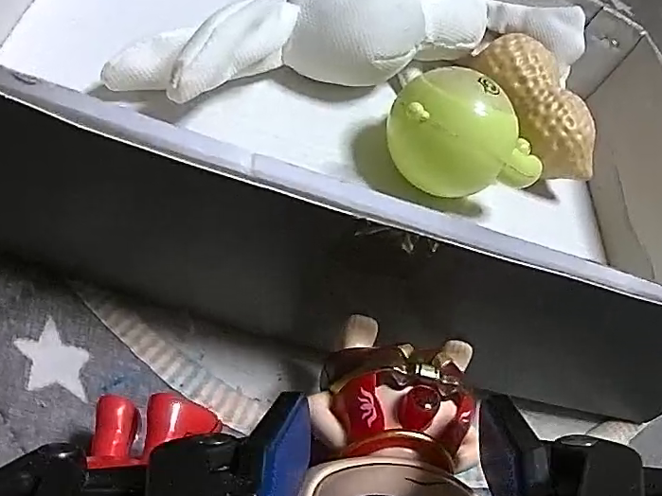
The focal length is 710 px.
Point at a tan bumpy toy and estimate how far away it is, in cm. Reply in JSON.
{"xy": [545, 104], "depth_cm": 29.0}
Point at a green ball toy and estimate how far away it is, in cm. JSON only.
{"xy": [455, 132], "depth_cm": 24.3}
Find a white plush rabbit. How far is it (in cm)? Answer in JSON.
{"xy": [336, 28], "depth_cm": 25.6}
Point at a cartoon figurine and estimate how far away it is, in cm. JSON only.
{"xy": [393, 485], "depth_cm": 14.4}
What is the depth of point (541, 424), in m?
0.241
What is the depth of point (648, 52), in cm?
33.0
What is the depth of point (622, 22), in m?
0.329
